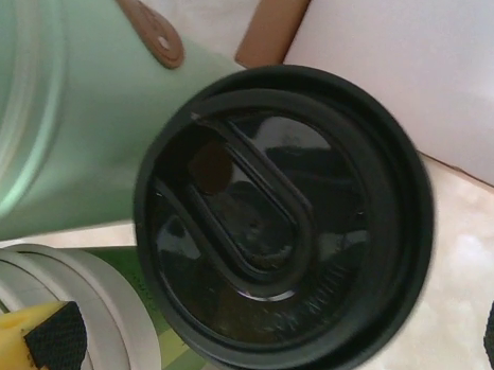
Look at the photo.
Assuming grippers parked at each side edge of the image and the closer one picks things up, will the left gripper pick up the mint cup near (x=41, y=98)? Yes
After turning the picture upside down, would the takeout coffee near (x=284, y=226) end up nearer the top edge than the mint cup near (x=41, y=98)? Yes
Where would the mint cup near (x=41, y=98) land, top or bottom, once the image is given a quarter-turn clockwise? Top
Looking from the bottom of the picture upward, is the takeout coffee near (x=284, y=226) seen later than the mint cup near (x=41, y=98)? No
